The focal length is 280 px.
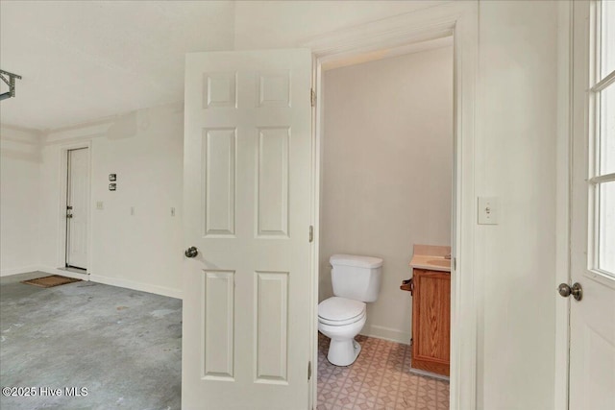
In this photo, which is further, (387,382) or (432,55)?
(432,55)

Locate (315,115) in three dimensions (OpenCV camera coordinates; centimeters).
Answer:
(4, -49, 151)

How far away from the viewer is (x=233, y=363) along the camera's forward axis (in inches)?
56.3

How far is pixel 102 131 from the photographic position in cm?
389

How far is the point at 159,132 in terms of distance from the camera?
3.43 metres

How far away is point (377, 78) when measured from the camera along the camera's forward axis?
246cm

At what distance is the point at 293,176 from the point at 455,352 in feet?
3.50

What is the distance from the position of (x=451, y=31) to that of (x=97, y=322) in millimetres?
3580

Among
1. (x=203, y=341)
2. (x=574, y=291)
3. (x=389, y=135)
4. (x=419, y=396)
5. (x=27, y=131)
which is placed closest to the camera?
(x=574, y=291)

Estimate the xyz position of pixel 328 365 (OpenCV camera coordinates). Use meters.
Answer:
(0.15, 1.17, 2.02)

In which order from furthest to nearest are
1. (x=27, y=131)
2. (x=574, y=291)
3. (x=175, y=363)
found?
(x=27, y=131) → (x=175, y=363) → (x=574, y=291)

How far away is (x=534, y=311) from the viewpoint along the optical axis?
108 cm

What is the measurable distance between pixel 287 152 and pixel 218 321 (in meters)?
0.94

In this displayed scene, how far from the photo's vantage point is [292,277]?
1.40m

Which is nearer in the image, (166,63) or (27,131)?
(166,63)

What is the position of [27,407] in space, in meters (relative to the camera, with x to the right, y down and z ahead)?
(-1.55, 1.12, 1.53)

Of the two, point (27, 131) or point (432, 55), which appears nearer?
point (432, 55)

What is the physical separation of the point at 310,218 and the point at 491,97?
94 cm

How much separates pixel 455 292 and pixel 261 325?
93 cm

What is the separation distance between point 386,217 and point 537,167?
1.38 metres

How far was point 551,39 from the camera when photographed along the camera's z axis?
3.49 feet

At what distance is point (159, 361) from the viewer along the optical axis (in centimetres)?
203

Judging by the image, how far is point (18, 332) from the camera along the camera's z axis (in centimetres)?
242
